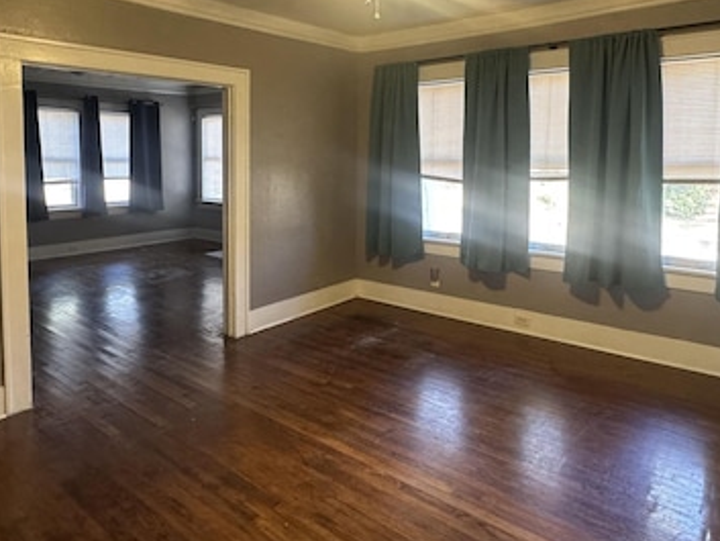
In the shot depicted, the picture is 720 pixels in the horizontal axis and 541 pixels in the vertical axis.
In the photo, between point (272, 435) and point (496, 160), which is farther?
point (496, 160)

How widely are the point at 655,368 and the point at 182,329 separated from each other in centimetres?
347

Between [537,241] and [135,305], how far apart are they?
3677mm

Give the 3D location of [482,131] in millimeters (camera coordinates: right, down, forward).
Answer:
(965, -1132, 4163)

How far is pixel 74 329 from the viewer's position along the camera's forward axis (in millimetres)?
4351

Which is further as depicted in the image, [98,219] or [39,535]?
[98,219]

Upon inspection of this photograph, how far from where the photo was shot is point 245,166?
3971mm

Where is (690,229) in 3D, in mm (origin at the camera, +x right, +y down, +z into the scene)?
(2169, -303, 3622)

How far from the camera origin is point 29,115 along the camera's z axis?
639 cm

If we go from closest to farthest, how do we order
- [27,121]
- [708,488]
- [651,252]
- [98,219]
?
[708,488] → [651,252] → [27,121] → [98,219]

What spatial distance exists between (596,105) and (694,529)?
2.54m

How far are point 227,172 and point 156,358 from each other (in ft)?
4.71

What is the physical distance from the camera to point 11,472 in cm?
249

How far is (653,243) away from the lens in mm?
3640

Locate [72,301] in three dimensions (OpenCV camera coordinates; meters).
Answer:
(-2.85, 0.27, 5.17)

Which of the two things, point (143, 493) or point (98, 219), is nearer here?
point (143, 493)

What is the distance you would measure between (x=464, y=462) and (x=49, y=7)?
10.7 feet

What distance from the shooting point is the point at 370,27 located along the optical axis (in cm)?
435

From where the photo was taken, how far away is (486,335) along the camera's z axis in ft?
14.3

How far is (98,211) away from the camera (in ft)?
24.5

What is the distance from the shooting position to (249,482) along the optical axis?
2.48 metres

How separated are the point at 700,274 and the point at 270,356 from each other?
2.92 meters

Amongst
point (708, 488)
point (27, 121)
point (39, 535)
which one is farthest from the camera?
point (27, 121)
